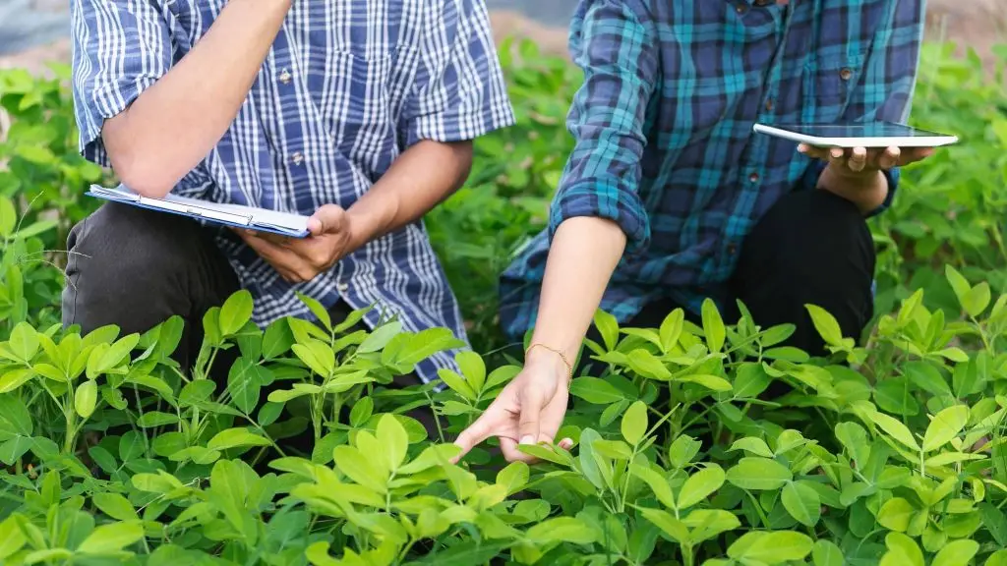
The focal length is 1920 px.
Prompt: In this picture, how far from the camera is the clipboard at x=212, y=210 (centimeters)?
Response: 222.8cm

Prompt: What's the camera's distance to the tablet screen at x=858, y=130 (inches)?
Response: 92.3in

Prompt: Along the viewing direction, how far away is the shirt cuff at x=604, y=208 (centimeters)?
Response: 229.2cm

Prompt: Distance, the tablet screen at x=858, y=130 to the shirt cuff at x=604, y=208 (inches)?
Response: 13.1in

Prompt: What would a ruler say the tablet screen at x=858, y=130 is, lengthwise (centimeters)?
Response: 20.9cm

